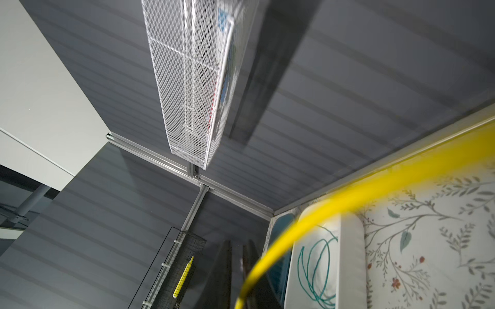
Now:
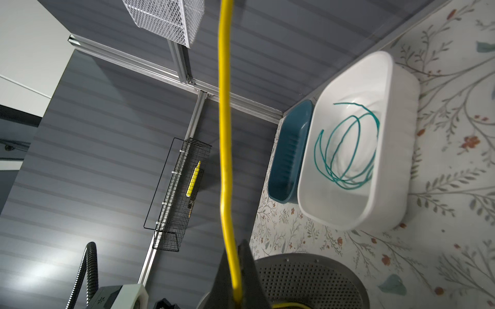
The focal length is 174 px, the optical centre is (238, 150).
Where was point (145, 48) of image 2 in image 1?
[166, 149]
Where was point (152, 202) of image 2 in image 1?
[132, 300]
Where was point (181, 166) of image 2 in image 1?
[172, 258]
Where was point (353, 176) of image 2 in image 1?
[330, 296]
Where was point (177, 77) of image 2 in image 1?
[186, 171]
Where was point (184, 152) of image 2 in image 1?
[178, 243]
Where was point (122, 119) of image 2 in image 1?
[128, 204]
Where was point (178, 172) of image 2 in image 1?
[167, 265]
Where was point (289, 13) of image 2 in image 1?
[277, 153]
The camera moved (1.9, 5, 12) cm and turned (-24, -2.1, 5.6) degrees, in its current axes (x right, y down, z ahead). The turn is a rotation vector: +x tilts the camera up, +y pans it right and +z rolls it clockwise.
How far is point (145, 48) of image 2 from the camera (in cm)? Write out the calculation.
Same point in image 1: (166, 149)
Lens distortion: small, but non-square pixels can throw off triangulation
Depth ≈ 65.1 cm
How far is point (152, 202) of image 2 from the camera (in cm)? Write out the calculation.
Same point in image 1: (132, 300)
Lens distortion: small, but non-square pixels can throw off triangulation
Depth ≈ 72.1 cm
